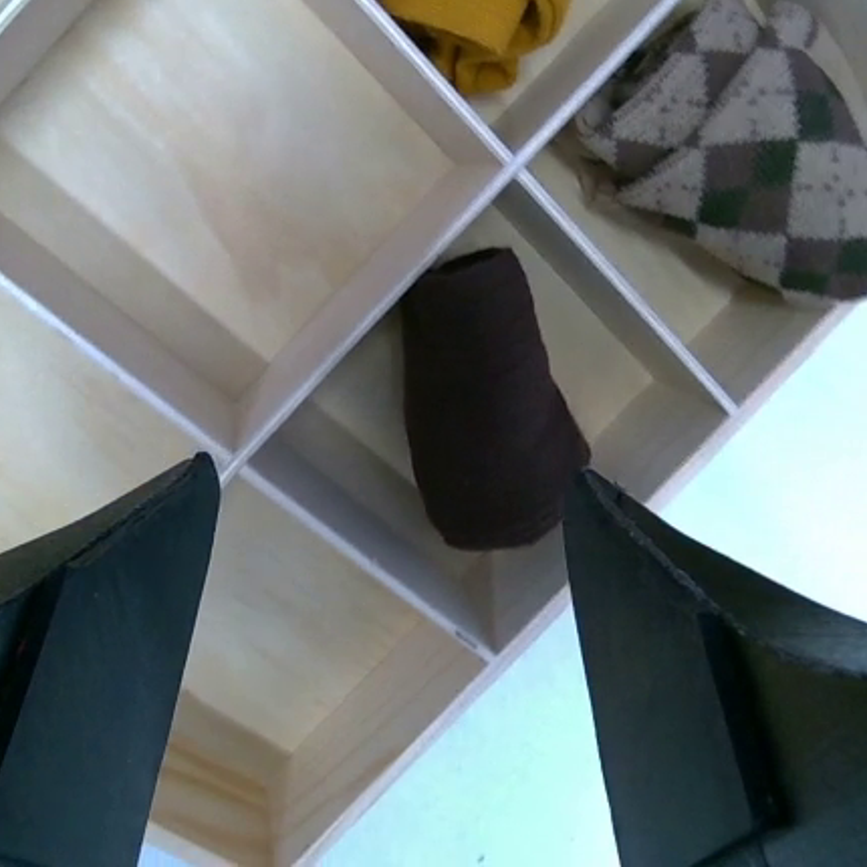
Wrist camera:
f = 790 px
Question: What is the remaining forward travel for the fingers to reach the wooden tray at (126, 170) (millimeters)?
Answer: 113 mm.

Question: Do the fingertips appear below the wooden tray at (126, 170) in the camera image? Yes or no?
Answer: Yes.

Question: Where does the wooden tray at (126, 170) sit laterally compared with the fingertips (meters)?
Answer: 0.082 m left.

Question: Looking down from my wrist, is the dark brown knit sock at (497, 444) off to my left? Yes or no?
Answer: No.

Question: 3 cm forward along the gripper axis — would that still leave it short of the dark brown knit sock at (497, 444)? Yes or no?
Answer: Yes.

